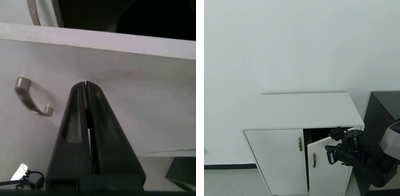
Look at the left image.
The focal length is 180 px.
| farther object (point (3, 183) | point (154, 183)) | Point (154, 183) |
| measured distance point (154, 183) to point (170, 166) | 11.0 cm |
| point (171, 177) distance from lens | 85.7 cm |
